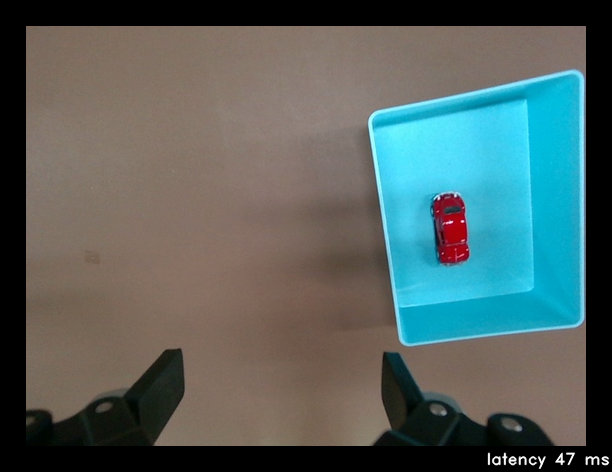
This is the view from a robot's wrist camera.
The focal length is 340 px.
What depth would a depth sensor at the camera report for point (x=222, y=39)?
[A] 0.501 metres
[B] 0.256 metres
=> A
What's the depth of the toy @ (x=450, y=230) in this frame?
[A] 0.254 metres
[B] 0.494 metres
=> B
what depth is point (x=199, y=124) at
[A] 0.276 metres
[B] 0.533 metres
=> B
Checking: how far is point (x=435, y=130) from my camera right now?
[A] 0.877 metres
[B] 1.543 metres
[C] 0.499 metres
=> C
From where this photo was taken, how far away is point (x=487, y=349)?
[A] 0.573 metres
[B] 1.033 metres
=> A
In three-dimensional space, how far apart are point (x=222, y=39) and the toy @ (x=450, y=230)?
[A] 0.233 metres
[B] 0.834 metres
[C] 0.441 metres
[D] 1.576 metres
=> C
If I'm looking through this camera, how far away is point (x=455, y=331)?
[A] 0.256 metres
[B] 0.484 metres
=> B
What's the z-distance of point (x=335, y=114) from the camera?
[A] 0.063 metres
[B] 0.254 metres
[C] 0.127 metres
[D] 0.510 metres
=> D
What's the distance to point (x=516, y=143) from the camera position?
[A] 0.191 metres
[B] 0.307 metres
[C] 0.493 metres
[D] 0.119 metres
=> C
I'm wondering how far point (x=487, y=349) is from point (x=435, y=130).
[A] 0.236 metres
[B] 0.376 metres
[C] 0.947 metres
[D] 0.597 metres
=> B
